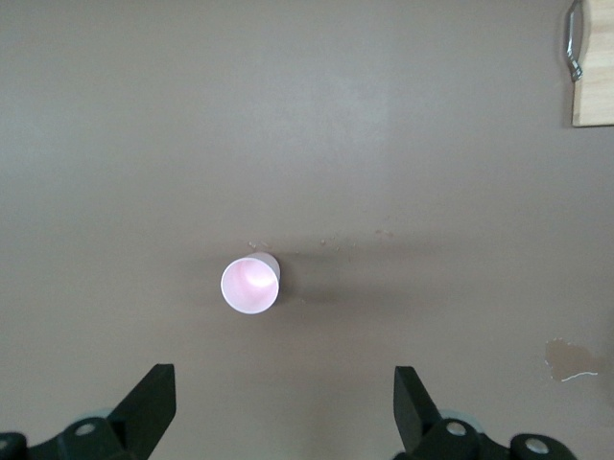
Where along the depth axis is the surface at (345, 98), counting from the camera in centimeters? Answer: ~51.7 cm
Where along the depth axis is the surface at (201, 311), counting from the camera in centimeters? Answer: ~58.5 cm
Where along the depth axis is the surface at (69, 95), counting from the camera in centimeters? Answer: ~53.8 cm
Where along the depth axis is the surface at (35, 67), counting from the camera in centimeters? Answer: ~53.4 cm
